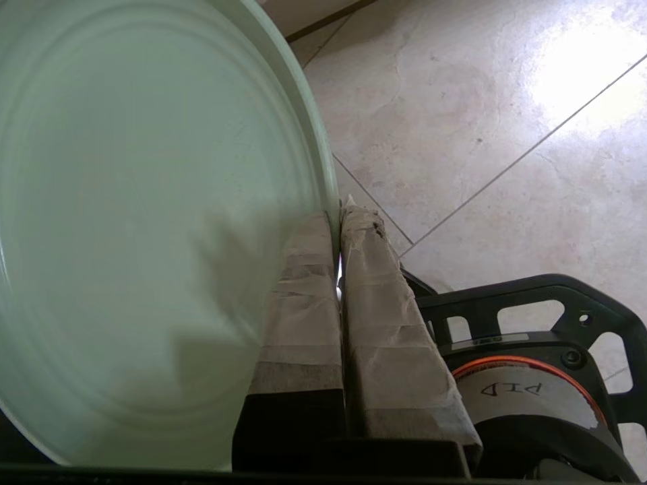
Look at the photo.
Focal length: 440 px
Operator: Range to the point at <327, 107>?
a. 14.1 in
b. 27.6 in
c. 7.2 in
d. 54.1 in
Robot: b. 27.6 in
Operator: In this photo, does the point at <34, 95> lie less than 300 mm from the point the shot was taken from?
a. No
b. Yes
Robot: b. Yes
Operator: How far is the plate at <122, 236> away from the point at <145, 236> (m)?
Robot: 0.012 m
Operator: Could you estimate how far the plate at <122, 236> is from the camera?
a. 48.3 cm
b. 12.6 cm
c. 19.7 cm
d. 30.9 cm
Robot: c. 19.7 cm
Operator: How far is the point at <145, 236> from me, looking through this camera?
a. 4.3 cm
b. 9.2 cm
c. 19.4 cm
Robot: c. 19.4 cm
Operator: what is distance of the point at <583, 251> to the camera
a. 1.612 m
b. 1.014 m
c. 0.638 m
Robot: c. 0.638 m
